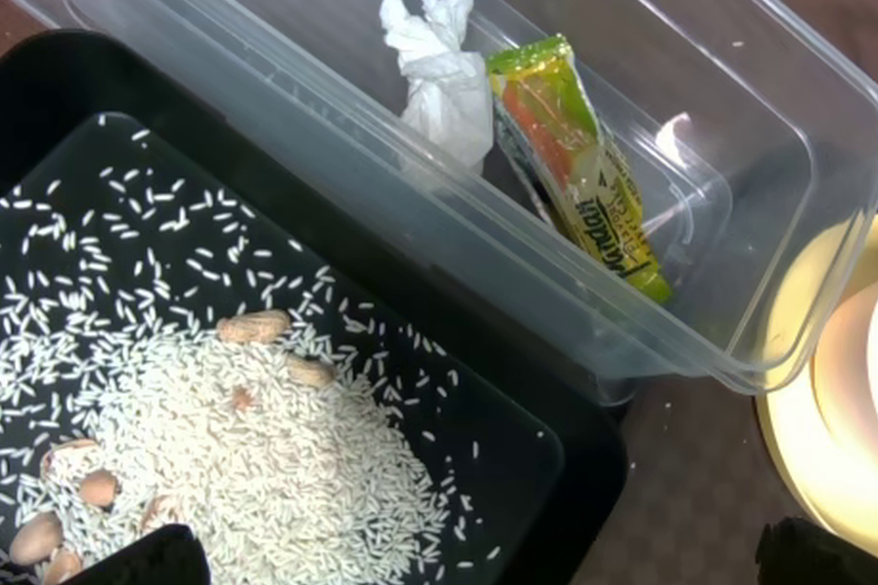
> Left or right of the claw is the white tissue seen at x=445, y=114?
left
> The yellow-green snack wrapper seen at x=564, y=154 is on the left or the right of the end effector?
right
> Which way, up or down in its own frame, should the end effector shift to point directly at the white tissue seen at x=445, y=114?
up
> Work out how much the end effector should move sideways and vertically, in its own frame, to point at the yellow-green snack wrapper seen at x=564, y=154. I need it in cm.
right 4.0 / up 2.2
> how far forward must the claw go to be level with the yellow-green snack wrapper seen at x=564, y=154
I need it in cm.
21.5
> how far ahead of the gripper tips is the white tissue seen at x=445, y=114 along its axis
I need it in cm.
19.5
